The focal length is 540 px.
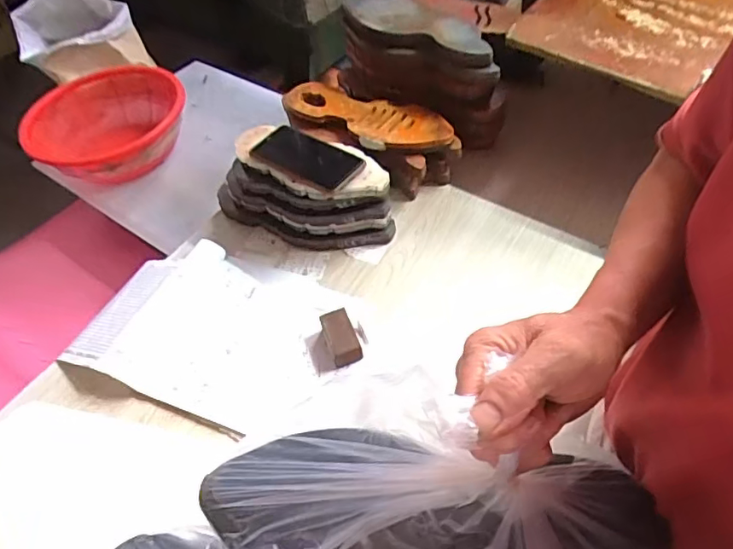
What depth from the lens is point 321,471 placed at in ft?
1.159

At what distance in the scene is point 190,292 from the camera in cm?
78.4

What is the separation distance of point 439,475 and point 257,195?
0.593 metres

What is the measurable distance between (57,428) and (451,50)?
71.2cm

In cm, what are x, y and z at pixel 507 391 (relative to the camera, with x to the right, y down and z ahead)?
(6.6, 5.5, 25.0)

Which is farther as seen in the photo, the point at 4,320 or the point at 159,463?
the point at 4,320

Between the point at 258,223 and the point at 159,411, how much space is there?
0.308 metres

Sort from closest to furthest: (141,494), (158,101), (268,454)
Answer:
(268,454), (141,494), (158,101)

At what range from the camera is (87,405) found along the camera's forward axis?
0.727 metres

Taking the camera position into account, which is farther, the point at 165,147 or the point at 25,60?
the point at 25,60

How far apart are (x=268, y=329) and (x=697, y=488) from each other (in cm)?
56.7

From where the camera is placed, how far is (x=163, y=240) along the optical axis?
1306 millimetres

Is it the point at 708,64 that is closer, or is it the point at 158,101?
the point at 708,64

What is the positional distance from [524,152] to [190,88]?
44.26 inches

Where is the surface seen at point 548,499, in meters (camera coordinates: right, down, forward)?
(0.108, 0.134, 0.313)

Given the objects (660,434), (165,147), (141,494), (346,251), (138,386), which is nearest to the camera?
(660,434)

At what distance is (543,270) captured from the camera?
29.61 inches

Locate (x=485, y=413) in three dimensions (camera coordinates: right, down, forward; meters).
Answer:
(0.057, 0.065, 0.252)

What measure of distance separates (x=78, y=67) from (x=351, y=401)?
58.73 inches

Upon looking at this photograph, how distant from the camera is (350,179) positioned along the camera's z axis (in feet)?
2.397

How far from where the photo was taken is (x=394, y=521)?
1.083 ft

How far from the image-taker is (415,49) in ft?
2.668

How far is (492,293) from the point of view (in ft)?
2.463
